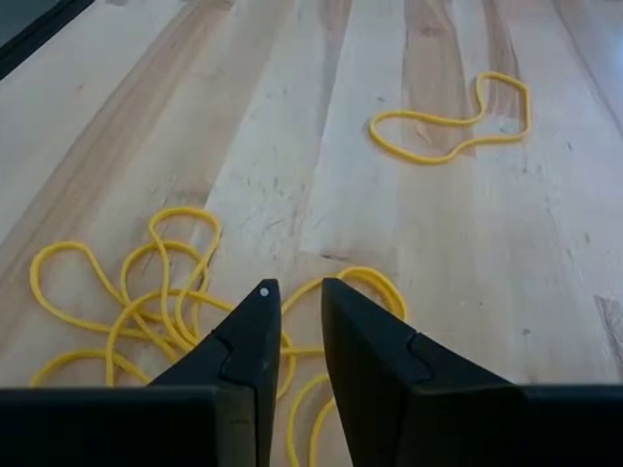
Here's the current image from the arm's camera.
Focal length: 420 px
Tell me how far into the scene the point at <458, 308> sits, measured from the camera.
18 centimetres
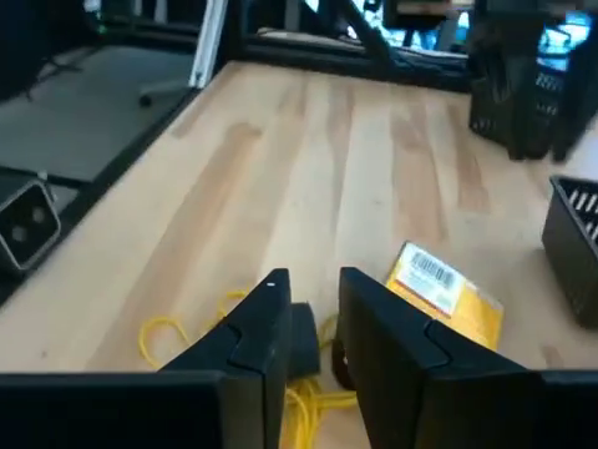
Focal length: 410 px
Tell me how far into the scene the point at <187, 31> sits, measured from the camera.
59 centimetres
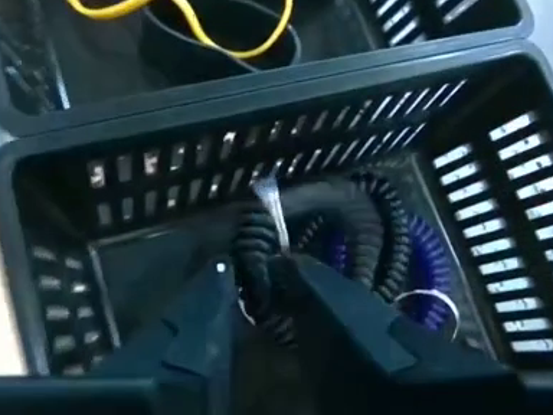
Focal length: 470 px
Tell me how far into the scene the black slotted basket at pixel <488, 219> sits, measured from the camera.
31 centimetres
